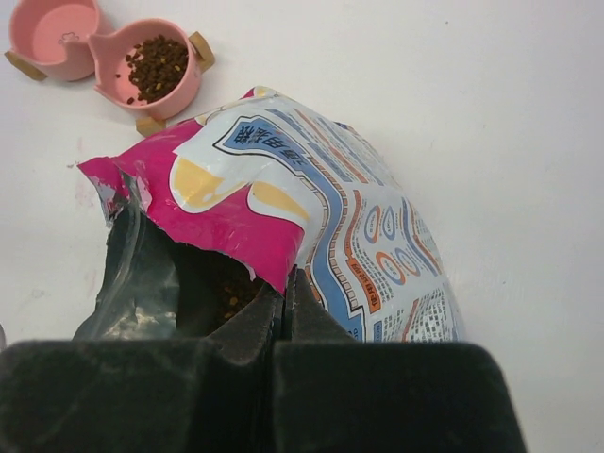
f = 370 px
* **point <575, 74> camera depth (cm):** 47.0
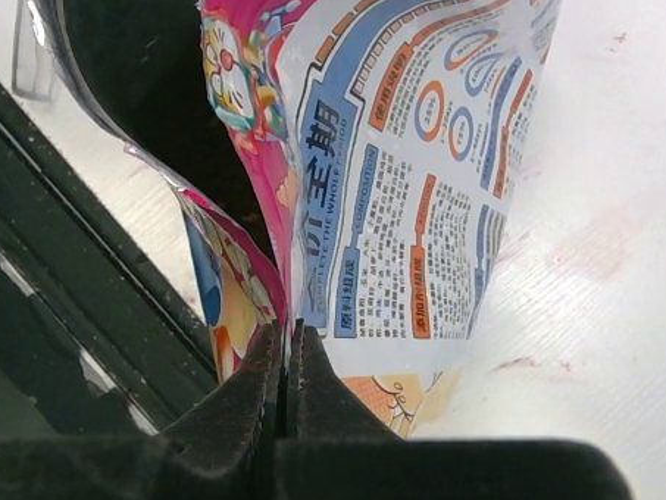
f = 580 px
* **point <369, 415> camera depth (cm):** 8.8
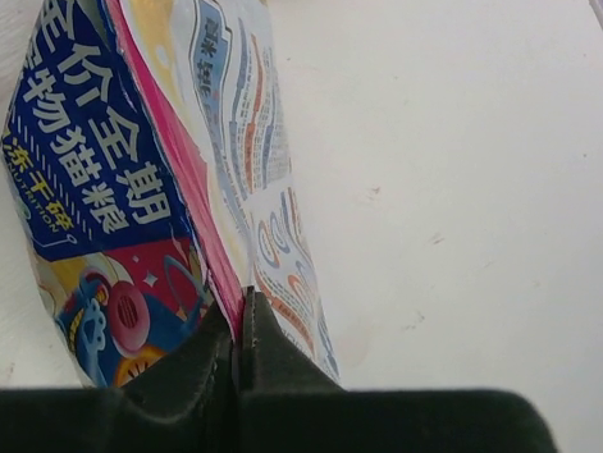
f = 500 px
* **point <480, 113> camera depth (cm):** 52.7
